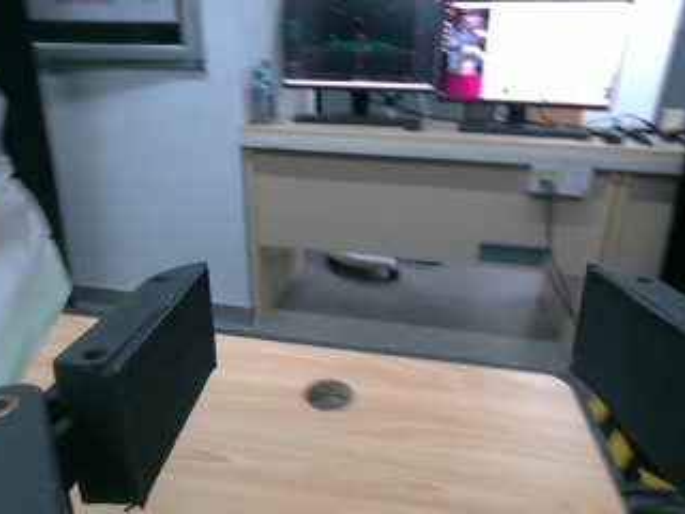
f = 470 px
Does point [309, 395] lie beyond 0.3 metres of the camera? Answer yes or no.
Yes
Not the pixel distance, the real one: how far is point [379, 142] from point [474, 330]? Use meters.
Roughly 0.80 metres in a straight line.
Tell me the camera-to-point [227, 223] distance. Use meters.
Maybe 1.64 metres.
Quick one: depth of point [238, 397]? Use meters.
Roughly 0.46 metres from the viewpoint.
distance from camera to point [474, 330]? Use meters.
Somewhere near 1.73 metres.
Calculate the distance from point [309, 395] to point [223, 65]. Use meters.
About 1.26 metres, straight-line.
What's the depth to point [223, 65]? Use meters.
Approximately 1.44 metres.
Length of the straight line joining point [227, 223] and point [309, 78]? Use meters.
They're about 0.66 metres apart.
